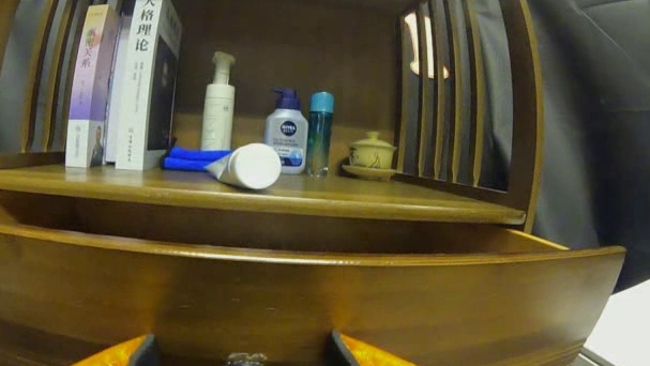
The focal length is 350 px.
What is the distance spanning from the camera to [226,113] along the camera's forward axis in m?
0.475

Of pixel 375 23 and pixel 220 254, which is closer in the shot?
pixel 220 254

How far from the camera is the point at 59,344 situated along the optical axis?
0.114m

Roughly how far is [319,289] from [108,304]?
0.298 feet

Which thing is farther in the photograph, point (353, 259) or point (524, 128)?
point (524, 128)

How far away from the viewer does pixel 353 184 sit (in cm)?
44.7

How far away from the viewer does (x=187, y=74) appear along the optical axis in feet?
1.818

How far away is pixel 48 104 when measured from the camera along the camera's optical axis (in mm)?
323

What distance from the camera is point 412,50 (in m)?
0.603

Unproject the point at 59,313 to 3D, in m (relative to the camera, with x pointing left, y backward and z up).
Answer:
(0.116, -0.114, -0.067)

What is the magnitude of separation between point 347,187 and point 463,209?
133 millimetres

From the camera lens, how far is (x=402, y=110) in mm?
624

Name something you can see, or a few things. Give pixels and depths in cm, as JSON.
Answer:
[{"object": "white pump bottle", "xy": [218, 105], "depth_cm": 46.8}, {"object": "small lidded ceramic cup", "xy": [371, 154], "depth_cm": 53.8}, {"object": "blue folded cloth", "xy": [193, 159], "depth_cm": 40.7}, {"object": "blue-and-white pump bottle", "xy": [286, 134], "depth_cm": 49.1}]

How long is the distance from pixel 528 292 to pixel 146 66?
433 millimetres

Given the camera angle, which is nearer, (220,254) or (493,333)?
(220,254)

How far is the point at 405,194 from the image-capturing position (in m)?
0.377

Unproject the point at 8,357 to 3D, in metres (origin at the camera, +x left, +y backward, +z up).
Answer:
(0.164, -0.106, -0.109)

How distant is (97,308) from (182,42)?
58.1cm
